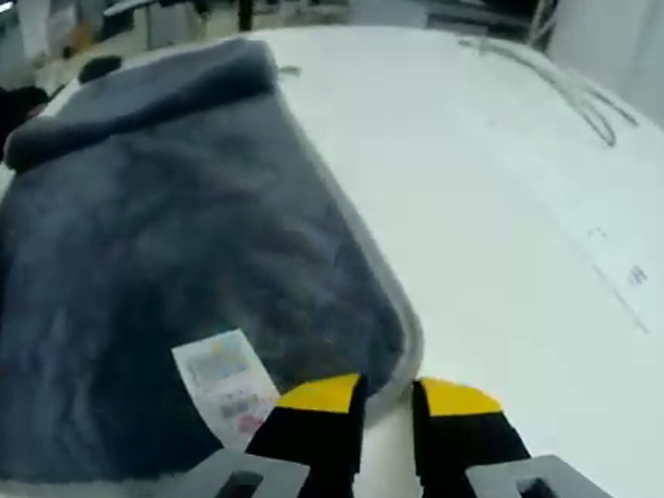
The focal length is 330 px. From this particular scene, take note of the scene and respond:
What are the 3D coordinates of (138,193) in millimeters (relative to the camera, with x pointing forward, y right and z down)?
(204, -140, -37)

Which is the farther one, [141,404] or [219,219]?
[219,219]

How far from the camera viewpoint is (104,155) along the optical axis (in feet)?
0.784

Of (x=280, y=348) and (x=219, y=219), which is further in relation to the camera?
(x=219, y=219)

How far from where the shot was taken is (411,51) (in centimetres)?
47.1

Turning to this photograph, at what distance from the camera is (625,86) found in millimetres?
1312

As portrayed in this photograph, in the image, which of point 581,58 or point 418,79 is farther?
point 581,58

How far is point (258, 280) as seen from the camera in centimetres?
16.0

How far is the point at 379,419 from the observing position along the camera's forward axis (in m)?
0.116

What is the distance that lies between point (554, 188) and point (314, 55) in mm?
377

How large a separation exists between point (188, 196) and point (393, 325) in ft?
0.498

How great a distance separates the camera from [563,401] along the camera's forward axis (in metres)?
0.113

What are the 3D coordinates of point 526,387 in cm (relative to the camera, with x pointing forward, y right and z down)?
(12.0, 8.5, 6.5)

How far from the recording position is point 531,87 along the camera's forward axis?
0.409m

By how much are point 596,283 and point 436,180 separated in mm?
133

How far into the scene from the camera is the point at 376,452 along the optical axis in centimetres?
10.7

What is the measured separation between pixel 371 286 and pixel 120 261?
0.144m

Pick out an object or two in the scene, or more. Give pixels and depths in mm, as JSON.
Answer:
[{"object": "care label", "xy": [228, 388], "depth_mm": 123}, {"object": "white tabletop", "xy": [607, 307], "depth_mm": 144}]
